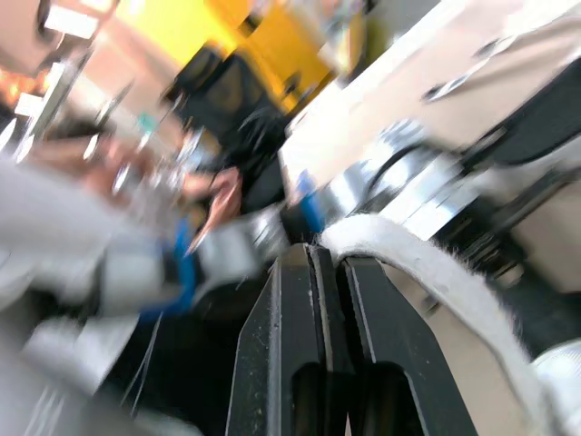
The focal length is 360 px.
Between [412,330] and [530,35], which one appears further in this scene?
[530,35]

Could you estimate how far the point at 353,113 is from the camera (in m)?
0.659

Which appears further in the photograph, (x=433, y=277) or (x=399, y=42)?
(x=399, y=42)

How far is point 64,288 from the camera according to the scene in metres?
0.271

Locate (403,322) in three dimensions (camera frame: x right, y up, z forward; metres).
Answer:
(0.020, -0.018, 0.064)

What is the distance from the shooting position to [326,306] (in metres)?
0.067

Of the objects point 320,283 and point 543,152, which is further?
point 543,152

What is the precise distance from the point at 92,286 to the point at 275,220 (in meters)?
0.164

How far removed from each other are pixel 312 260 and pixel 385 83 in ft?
2.095

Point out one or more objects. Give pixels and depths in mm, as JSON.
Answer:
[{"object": "fuzzy white strap", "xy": [408, 265], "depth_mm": 83}]

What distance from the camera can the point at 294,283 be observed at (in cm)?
7.0

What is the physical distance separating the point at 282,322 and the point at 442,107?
45.9 centimetres

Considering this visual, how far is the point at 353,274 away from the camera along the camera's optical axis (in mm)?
73

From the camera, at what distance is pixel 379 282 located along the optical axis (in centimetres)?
7.2

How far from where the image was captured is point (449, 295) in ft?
0.261

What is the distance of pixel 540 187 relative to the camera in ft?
0.743

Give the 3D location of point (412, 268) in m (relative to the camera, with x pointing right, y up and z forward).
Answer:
(0.027, -0.011, 0.082)

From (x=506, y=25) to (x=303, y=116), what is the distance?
501mm
